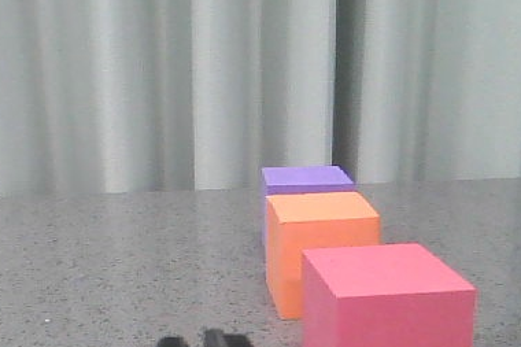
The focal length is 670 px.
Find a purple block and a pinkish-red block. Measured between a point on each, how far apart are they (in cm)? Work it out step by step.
Purple block: pixel (279, 178), depth ≈ 49.2 cm
Pinkish-red block: pixel (388, 313), depth ≈ 28.3 cm
Difference in the image plane ≈ 7.5 cm
Depth difference = 49.2 - 28.3 = 20.9 cm
Distance = √(difference in the image plane² + depth difference²) = √(7.5² + 20.9²) = 22.2 cm
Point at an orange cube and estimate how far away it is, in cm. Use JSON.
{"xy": [328, 220], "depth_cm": 38.3}
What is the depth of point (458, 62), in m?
0.715
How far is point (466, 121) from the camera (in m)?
0.729
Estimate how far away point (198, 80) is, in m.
0.689
